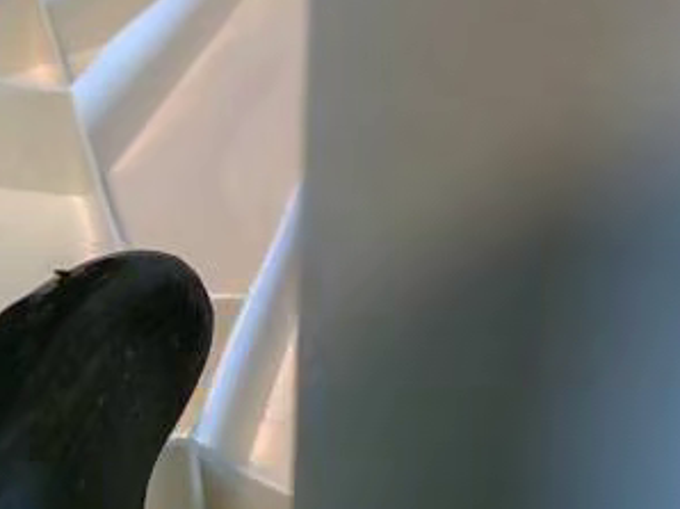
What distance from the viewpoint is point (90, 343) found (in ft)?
0.252

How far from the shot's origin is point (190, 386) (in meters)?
0.094

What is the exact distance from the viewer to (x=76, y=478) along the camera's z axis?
70 millimetres

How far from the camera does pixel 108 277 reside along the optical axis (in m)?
0.085

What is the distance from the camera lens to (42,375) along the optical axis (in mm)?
72

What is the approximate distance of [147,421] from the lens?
81 millimetres

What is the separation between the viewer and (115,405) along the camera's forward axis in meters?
0.077
